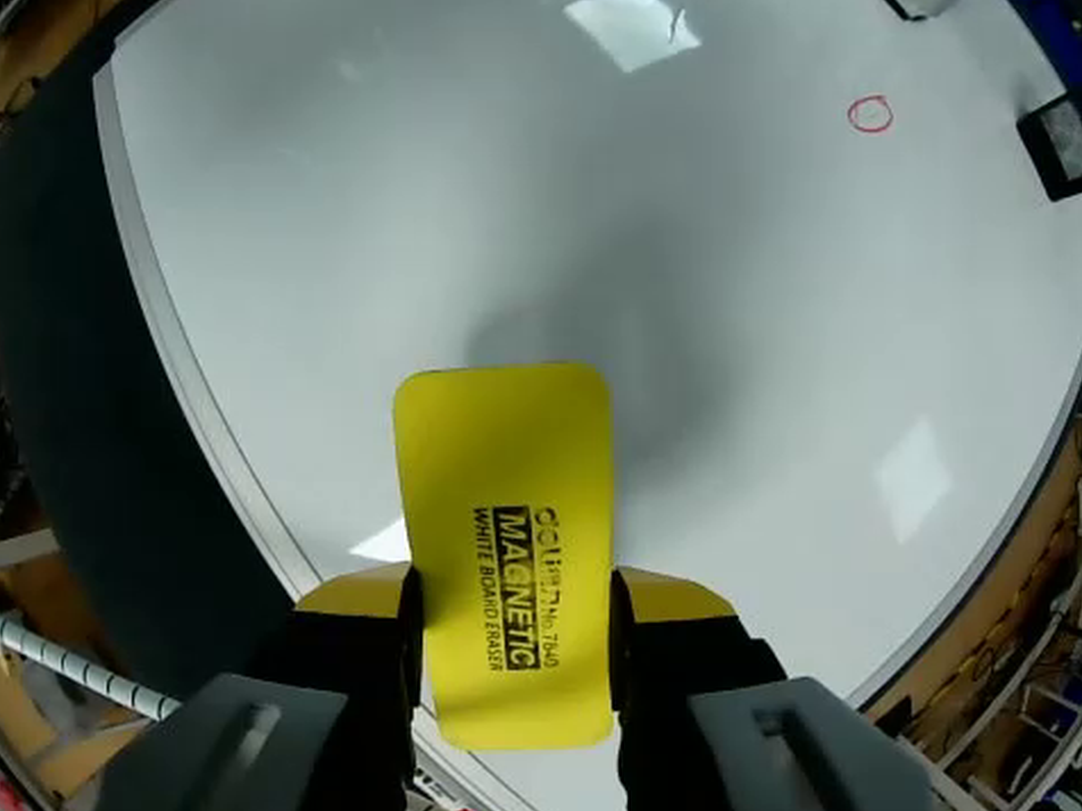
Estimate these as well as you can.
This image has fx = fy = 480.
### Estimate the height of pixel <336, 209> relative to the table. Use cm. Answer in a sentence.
Its height is 0.0 centimeters.

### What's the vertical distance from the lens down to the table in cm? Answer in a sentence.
It's 16.9 centimeters up.

